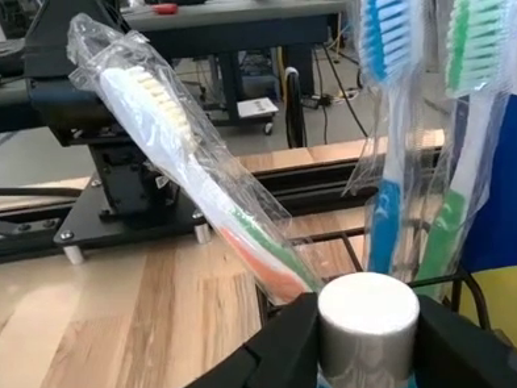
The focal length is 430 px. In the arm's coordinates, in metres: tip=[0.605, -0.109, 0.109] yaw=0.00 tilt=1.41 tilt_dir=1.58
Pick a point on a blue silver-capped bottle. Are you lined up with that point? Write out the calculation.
Blue silver-capped bottle: at (366, 345)
Where the gripper would land, going straight down: (363, 310)
Gap right in the picture ~ -0.001 m
Gap up in the picture ~ -0.020 m
Picture right, in the arm's axes = (cos(yaw), sin(yaw)) = (cos(0.00), sin(0.00)) = (1.000, 0.000)
Picture up, in the arm's axes = (-sin(yaw), cos(yaw)) = (0.000, 1.000)
Move = gap right * picture right + gap up * picture up = -0.001 * (1.000, 0.000) + (-0.020) * (0.000, 1.000) = (-0.001, -0.020) m
Goal = tip + move = (0.605, -0.109) + (-0.001, -0.020) = (0.604, -0.129) m
Distance to move = sqrt((-0.001)**2 + (-0.020)**2) = 0.02002 m
Lined up (within 0.02 m)? 0.02002 >= 0.02, so no
